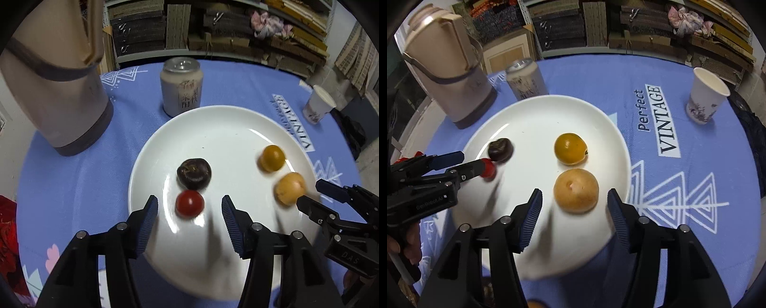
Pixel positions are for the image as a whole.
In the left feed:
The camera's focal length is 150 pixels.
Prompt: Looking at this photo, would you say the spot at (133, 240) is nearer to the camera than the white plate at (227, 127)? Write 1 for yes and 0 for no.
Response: 1

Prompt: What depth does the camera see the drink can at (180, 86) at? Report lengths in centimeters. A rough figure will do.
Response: around 18 centimeters

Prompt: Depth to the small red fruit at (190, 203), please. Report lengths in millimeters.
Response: around 142 millimeters

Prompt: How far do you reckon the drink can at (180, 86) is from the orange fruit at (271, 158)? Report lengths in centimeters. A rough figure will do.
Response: around 15 centimeters

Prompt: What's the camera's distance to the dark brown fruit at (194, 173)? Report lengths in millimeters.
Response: around 160 millimeters

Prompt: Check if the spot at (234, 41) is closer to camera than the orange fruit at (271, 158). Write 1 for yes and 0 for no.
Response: 0

